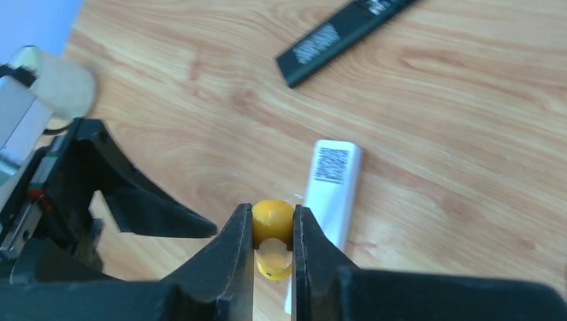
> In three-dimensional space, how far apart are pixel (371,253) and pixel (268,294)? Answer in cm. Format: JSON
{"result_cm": 10.5}
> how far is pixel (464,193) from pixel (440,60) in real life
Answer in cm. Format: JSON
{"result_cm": 10.8}
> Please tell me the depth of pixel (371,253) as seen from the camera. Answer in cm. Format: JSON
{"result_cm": 29.7}
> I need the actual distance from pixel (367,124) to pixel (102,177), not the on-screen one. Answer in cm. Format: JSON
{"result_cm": 21.2}
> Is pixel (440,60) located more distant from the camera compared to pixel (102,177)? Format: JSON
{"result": true}
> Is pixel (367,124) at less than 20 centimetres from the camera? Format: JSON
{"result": false}
